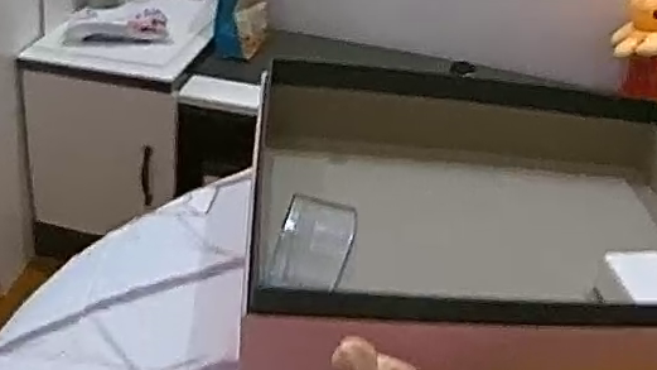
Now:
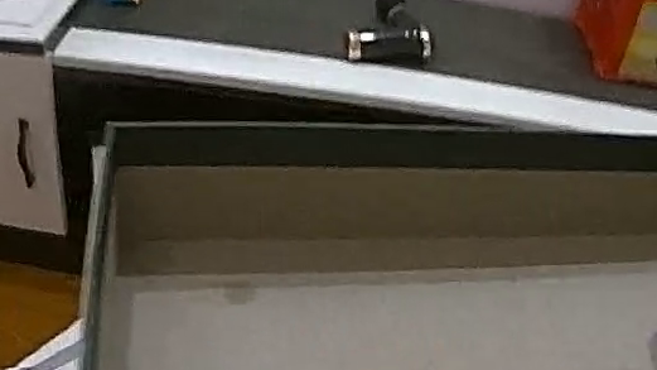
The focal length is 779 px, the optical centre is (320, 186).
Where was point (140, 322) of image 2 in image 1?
[278, 167]
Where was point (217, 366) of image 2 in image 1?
[321, 188]
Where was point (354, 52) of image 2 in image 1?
hidden
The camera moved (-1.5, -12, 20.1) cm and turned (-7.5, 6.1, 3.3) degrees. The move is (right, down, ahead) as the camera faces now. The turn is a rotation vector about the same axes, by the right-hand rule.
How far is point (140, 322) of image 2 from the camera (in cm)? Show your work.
In image 1: (278, 167)
Lens distortion: small
With the camera's turn undone = (278, 167) rotated by (7.5, -6.1, -3.3) degrees = (189, 68)
Disparity in y = 68 - 322 = -254 px
Pixels from centre = 68 - 186 = -118 px
Depth = (focal length · move down - pixels from centre · move ahead) / disparity = (779 · (-12) - (-118) · 20.1) / (-254) = (-9348 - (-2371.8)) / (-254) = -6976.2 / (-254) = 27.5 cm
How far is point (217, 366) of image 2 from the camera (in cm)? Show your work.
In image 1: (321, 188)
Lens distortion: small
With the camera's turn undone = (321, 188) rotated by (7.5, -6.1, -3.3) degrees = (234, 88)
Disparity in y = 88 - 366 = -278 px
Pixels from centre = 88 - 186 = -98 px
Depth = (focal length · move down - pixels from centre · move ahead) / disparity = (779 · (-12) - (-98) · 20.1) / (-278) = (-9348 - (-1969.8)) / (-278) = -7378.2 / (-278) = 26.5 cm
